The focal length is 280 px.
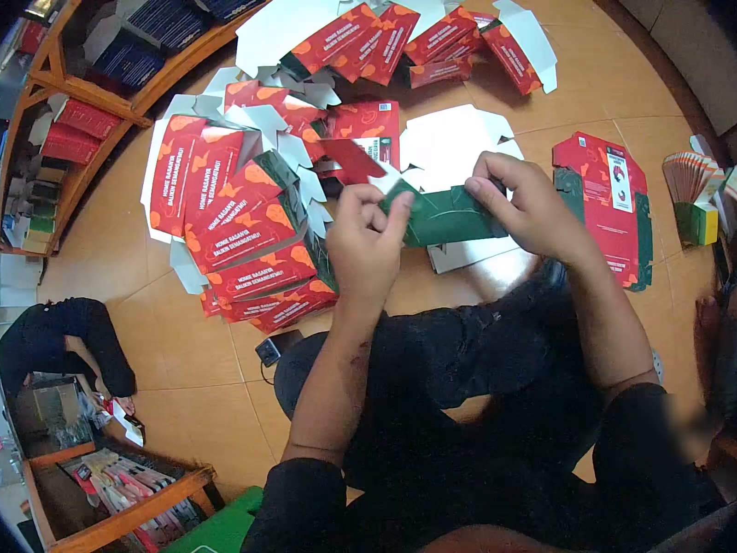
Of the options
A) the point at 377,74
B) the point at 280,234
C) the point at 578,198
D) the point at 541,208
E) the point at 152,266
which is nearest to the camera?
the point at 541,208

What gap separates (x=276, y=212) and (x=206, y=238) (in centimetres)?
11.5

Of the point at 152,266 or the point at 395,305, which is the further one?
the point at 152,266

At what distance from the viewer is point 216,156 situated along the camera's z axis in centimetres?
30.5

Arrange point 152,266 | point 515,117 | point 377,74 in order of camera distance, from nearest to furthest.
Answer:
point 377,74, point 515,117, point 152,266

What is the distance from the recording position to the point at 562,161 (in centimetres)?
50.1

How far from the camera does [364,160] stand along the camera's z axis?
0.508 metres

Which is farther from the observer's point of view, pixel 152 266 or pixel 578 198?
pixel 152 266

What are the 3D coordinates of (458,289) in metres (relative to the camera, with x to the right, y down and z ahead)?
(0.186, 0.026, 0.567)

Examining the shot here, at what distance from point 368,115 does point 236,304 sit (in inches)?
17.43

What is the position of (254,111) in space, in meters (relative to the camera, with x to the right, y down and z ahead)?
(-0.184, -0.268, 0.375)

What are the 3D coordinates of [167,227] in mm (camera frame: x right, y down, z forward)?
(-283, -70, 323)

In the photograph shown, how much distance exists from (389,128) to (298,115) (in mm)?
197

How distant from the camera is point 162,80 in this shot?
747 millimetres

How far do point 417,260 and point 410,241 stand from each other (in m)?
0.285

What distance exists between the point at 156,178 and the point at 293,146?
21.7 cm

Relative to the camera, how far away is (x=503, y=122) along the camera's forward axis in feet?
1.729

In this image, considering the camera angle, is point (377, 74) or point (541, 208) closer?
point (541, 208)

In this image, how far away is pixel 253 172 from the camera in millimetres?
317

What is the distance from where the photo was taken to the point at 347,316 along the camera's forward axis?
0.944 ft

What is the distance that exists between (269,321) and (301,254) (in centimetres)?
16.3

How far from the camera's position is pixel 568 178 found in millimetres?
491

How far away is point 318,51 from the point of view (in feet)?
1.128
